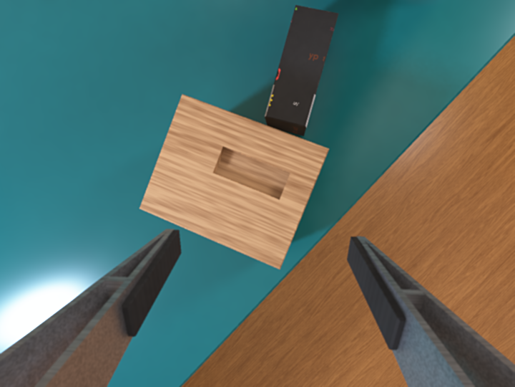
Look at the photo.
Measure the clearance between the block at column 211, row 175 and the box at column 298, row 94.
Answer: About 12 millimetres
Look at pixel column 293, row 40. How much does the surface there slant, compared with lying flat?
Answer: About 0 degrees
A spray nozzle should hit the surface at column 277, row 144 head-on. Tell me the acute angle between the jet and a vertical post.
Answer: About 0 degrees
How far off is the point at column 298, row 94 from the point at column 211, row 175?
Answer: About 83 millimetres
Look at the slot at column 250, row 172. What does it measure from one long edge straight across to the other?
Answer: About 16 millimetres
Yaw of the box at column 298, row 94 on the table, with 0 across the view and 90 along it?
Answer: About 74 degrees
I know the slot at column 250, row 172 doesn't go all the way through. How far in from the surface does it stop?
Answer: About 5 millimetres
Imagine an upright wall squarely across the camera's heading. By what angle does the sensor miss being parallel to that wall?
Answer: About 83 degrees
